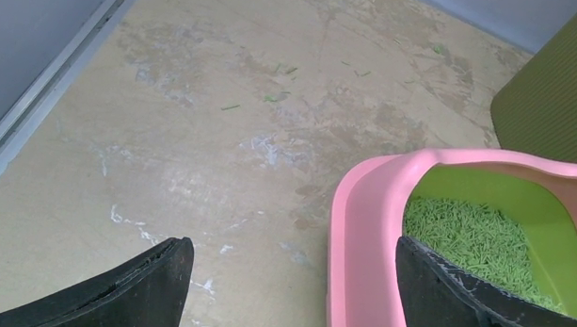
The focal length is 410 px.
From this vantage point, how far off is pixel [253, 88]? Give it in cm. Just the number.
48.0

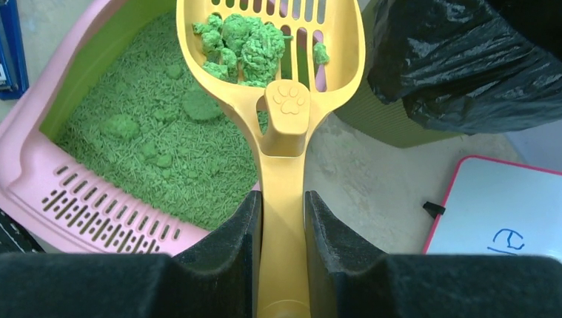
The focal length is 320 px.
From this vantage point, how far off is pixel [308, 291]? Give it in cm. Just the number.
12.3

